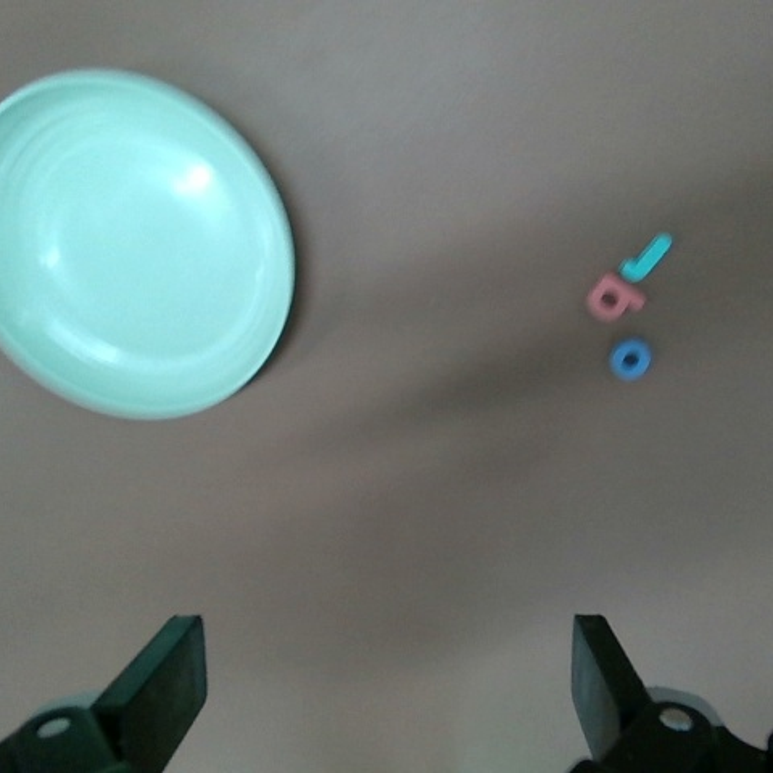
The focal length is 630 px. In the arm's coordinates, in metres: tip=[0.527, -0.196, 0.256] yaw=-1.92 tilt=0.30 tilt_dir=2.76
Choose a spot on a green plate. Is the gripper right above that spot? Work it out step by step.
Green plate: pixel (124, 242)
Where the gripper would land: (416, 338)
Gap right in the picture ~ -0.177 m
Gap up in the picture ~ 0.068 m
Picture right, in the arm's axes = (cos(yaw), sin(yaw)) = (cos(-1.92), sin(-1.92)) = (-0.342, -0.940)
Picture up, in the arm's axes = (-sin(yaw), cos(yaw)) = (0.940, -0.342)
Move = gap right * picture right + gap up * picture up = -0.177 * (-0.342, -0.940) + 0.068 * (0.940, -0.342) = (0.124, 0.143) m
Target = tip + move = (0.527, -0.196) + (0.124, 0.143) = (0.651, -0.053) m
Length of the move = sqrt(0.124**2 + 0.143**2) = 0.189 m
Lined up (within 0.02 m)? 0.189 >= 0.02, so no
